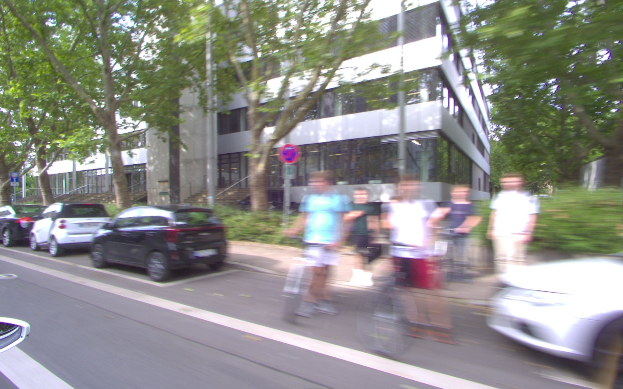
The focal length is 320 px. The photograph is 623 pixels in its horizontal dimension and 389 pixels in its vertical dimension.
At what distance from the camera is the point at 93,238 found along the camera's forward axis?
758cm

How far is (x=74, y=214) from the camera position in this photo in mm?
9326

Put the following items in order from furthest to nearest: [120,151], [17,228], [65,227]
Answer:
[120,151]
[17,228]
[65,227]

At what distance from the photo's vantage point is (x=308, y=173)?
25.6 m

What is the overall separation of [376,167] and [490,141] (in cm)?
4698

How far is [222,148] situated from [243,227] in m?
20.3

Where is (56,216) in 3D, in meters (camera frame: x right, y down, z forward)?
(-7.46, 0.43, 9.30)

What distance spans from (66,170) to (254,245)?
51.1m

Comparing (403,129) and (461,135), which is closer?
(403,129)

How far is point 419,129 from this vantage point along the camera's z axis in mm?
19887

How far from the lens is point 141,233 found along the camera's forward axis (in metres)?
6.54

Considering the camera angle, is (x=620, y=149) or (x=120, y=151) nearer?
(x=620, y=149)

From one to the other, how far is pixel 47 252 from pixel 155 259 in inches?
236

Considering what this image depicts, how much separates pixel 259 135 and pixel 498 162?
71566 millimetres

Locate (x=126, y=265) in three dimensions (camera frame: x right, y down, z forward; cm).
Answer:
(-454, 153, 779)

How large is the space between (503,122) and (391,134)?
650cm

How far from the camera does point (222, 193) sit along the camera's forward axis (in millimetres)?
22542

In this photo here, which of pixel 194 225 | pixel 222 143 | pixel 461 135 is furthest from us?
pixel 222 143

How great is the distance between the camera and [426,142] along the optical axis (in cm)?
2067

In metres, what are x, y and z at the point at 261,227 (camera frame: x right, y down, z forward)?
(-1.63, 0.83, 10.22)

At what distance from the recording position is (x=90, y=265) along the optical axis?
775cm

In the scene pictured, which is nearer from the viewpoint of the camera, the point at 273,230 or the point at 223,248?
the point at 223,248

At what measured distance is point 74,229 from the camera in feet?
30.4
